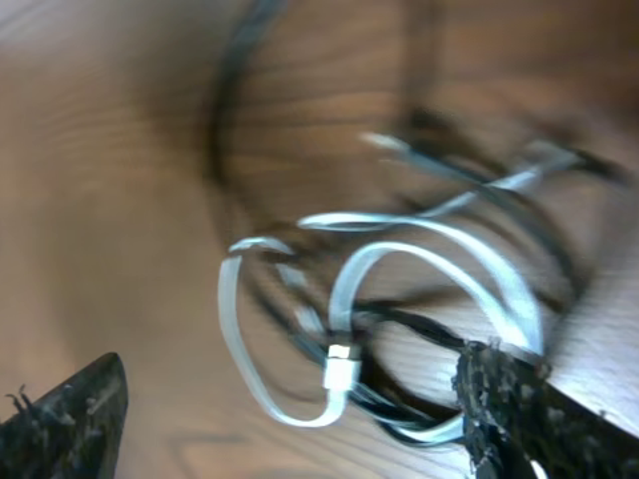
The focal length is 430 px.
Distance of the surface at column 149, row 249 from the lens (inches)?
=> 13.6 inches
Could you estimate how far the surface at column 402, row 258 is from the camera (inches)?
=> 8.3 inches
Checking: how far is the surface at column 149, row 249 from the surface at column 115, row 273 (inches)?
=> 2.8 inches
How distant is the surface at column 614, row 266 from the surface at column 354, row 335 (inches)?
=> 4.7 inches
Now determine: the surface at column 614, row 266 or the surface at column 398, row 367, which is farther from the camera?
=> the surface at column 398, row 367
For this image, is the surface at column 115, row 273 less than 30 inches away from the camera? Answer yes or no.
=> yes
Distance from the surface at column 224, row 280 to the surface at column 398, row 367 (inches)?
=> 5.2 inches
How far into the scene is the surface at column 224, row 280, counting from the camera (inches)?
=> 11.5 inches
